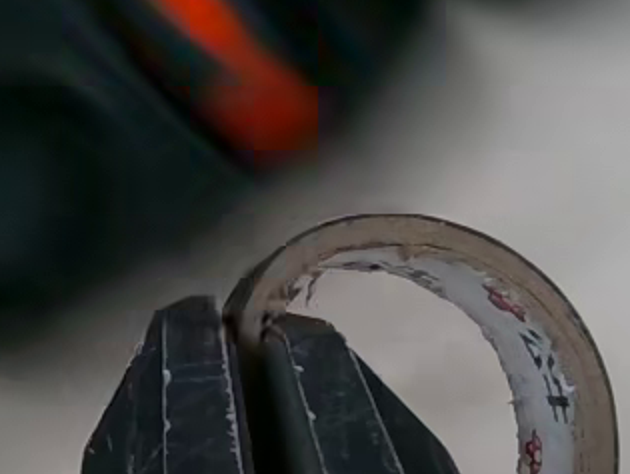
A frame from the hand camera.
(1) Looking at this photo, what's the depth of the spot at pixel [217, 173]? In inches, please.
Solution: 6.1 in
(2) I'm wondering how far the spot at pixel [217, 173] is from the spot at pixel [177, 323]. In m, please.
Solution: 0.069 m
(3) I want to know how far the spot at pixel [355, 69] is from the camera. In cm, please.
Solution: 17.2 cm
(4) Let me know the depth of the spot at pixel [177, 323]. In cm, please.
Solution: 8.9 cm
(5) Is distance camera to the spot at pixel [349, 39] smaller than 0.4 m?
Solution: yes
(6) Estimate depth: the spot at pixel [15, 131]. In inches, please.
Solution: 6.3 in
